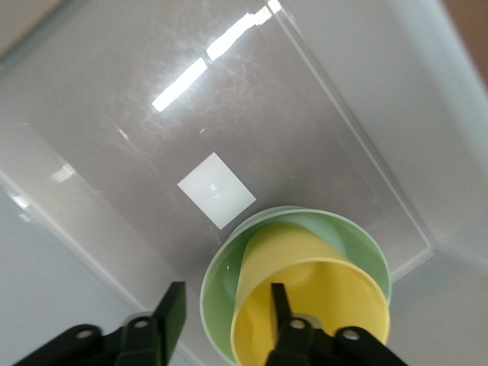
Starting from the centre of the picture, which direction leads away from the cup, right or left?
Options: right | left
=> left
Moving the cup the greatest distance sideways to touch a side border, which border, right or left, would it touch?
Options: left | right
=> left
